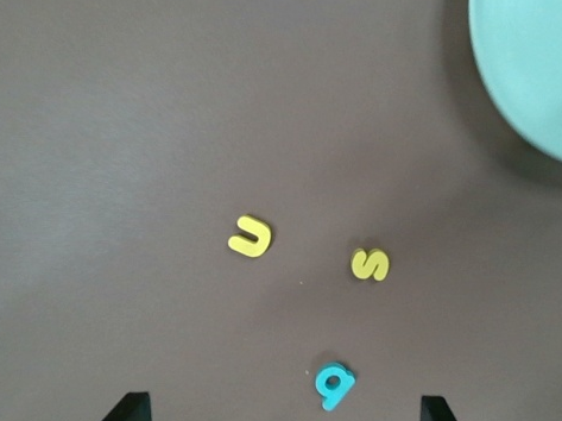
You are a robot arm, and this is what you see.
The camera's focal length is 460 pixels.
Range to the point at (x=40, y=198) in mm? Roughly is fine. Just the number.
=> 307
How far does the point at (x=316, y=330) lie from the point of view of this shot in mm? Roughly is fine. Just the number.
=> 315
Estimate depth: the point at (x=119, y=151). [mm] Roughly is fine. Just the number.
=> 300
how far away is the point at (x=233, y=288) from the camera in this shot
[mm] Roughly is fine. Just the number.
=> 312
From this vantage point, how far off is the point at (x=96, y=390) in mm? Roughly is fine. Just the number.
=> 326
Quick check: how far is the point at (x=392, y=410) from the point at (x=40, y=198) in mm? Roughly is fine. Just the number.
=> 281
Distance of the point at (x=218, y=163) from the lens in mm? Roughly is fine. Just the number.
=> 300
